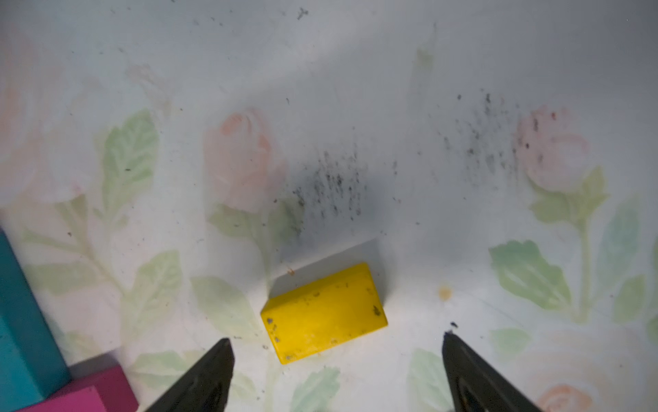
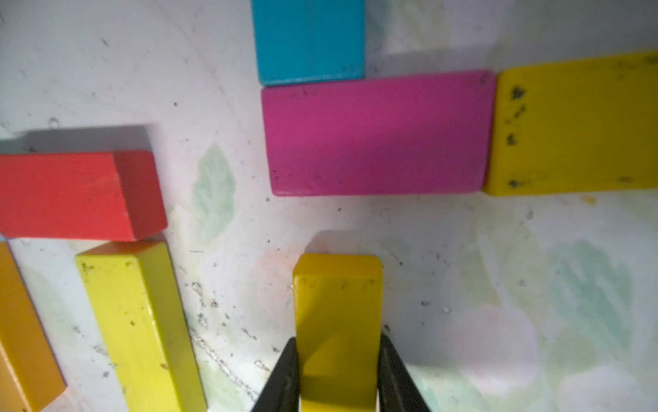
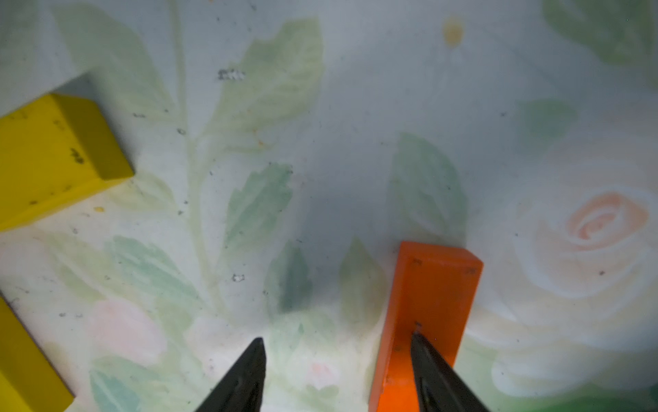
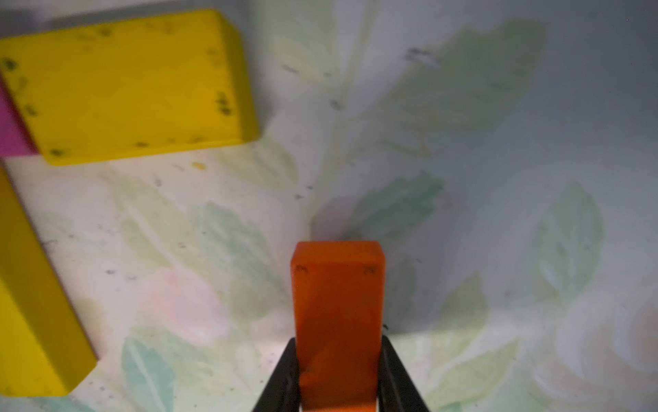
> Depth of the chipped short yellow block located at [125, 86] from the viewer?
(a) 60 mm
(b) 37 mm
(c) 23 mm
a
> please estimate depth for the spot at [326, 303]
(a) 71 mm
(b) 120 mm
a
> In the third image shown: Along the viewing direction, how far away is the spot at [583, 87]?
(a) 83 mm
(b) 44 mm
a
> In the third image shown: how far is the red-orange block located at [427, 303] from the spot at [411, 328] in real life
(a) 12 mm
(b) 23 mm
a
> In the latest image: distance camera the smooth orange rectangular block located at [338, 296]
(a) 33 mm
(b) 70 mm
b
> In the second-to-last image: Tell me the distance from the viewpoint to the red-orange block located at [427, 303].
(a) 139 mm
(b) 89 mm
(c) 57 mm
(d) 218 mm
b
